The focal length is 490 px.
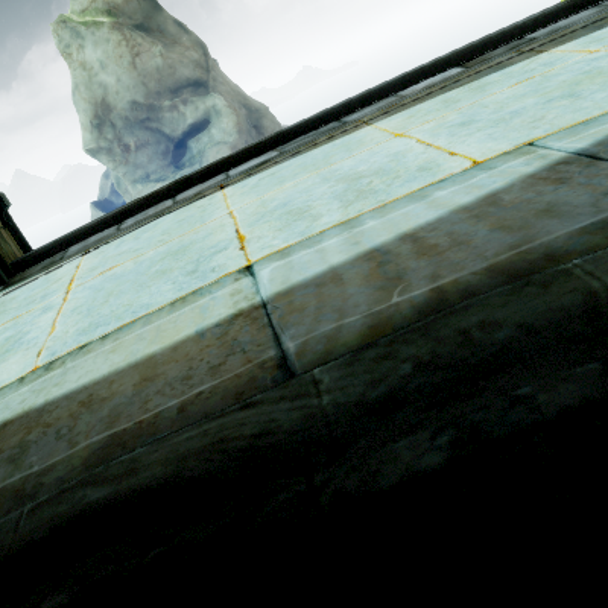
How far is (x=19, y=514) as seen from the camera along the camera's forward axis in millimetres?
635

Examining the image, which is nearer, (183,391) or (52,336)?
(183,391)

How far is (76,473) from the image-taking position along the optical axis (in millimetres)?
804

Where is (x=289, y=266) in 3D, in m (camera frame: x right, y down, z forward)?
(-0.04, -0.10, 1.31)

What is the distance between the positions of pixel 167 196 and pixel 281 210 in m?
2.28

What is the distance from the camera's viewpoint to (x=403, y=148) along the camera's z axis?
6.66ft

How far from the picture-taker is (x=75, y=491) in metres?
0.63

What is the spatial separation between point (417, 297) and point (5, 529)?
2.44 feet

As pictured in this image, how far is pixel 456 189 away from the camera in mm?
1339

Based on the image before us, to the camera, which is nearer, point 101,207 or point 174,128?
point 174,128

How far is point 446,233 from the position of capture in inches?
43.7

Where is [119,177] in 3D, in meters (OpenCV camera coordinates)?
(-17.22, -11.78, 43.96)

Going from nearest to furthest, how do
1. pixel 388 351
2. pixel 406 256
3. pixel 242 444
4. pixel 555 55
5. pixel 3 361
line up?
pixel 242 444, pixel 388 351, pixel 406 256, pixel 3 361, pixel 555 55

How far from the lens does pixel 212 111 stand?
40398 millimetres

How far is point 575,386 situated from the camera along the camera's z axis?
22.2 inches

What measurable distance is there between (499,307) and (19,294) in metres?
2.85

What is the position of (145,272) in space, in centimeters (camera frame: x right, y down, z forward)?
(-65, -13, 192)

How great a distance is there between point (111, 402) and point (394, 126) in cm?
209

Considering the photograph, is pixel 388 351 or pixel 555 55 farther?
pixel 555 55

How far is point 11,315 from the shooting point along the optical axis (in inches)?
89.1

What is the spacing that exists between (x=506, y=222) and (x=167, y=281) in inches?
42.8

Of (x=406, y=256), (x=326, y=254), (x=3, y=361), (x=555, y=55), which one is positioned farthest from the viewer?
(x=555, y=55)

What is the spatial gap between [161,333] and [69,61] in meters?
47.6
